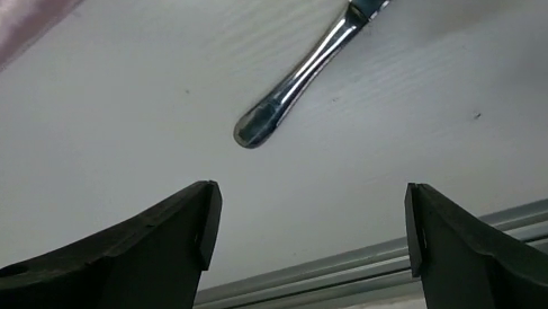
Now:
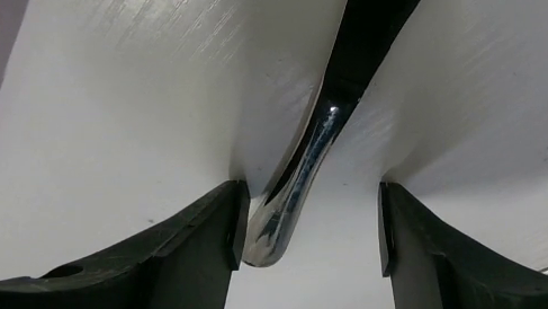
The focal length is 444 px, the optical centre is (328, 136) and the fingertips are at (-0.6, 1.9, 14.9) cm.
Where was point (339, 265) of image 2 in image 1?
[306, 171]
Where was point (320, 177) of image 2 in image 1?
[316, 81]
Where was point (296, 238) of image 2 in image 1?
[281, 133]
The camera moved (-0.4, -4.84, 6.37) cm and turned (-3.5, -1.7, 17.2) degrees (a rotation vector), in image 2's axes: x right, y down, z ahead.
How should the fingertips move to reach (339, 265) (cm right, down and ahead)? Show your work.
In image 1: (306, 171)
Lens distortion: small
Corrected for the turn = (306, 171) rotated by (3.5, 1.7, -17.2) degrees = (326, 147)
Parallax in y = 147 − 265 = -118 px
Pixels from centre = 147 − 136 = 11 px
Depth = (focal length × move down − pixels from centre × move ahead) ÷ parallax = (444 × (-4.84) − 11 × 6.37) ÷ (-118) = (-2148.96 − 70.07) ÷ (-118) = -2219.03 ÷ (-118) = 18.8 cm
Right of the camera = (x − centre x) × depth ÷ focal length = (339 − 328) × 18.8 ÷ 444 = 0.5 cm
Down from the camera = (y − centre y) × depth ÷ focal length = (265 − 136) × 18.8 ÷ 444 = 5.5 cm
From the fingertips = (right, down, depth) − fingertips = (0.5, 5.5, 18.8) − (-0.6, 1.9, 14.9) = (1.1, 3.6, 3.9) cm
Between the fingers? no
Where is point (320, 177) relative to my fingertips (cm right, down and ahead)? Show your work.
In image 1: (316, 81)
Lens distortion: small
Corrected for the turn = (316, 81) rotated by (3.5, 1.7, -17.2) degrees = (309, 58)
Parallax in y = 58 − 177 = -119 px
Pixels from centre = 58 − 136 = -78 px
Depth = (focal length × move down − pixels from centre × move ahead) ÷ parallax = (444 × (-4.84) − (-78) × 6.37) ÷ (-119) = (-2148.96 − (-496.86)) ÷ (-119) = -1652.1 ÷ (-119) = 13.9 cm
Right of the camera = (x − centre x) × depth ÷ focal length = (320 − 328) × 13.9 ÷ 444 = -0.3 cm
Down from the camera = (y − centre y) × depth ÷ focal length = (177 − 136) × 13.9 ÷ 444 = 1.3 cm
From the fingertips = (right, down, depth) − fingertips = (-0.3, 1.3, 13.9) − (-0.6, 1.9, 14.9) = (0.3, -0.6, -1.0) cm
Between the fingers? maybe
